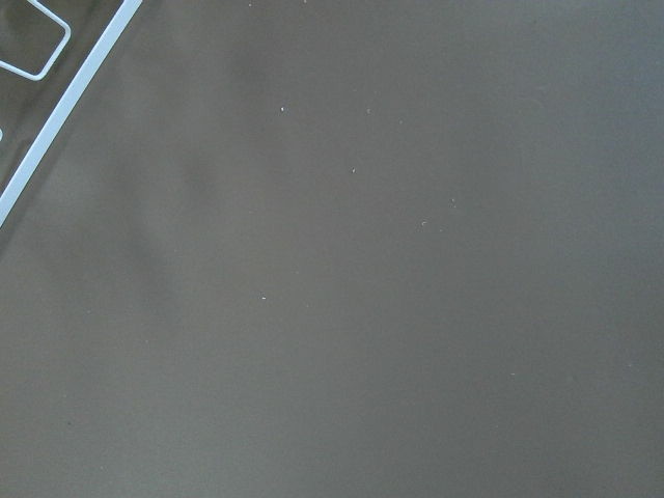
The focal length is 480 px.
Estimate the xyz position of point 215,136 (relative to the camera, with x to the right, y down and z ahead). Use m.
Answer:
(-0.083, -0.081, 0.340)

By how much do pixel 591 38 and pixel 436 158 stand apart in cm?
13.3

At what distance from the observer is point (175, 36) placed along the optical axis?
34.3 centimetres

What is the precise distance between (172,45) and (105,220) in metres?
0.13

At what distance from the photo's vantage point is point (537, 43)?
330 millimetres

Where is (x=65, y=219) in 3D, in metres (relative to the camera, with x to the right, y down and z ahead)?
(-0.191, -0.023, 0.345)

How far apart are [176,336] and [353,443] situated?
14.3 centimetres

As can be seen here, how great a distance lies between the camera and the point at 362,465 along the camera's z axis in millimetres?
331

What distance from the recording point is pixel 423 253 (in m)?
0.33

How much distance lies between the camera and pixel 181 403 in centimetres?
33.9

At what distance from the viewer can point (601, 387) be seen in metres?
0.32

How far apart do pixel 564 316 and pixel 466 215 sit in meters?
0.10

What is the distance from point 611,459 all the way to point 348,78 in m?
0.32

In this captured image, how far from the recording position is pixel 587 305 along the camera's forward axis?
12.80 inches

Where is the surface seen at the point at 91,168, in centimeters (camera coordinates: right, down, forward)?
(-17.2, -6.0, 34.5)

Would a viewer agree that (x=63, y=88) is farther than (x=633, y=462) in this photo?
Yes

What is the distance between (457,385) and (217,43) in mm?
291

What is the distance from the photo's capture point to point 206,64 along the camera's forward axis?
0.34 metres

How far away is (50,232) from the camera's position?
13.61 inches
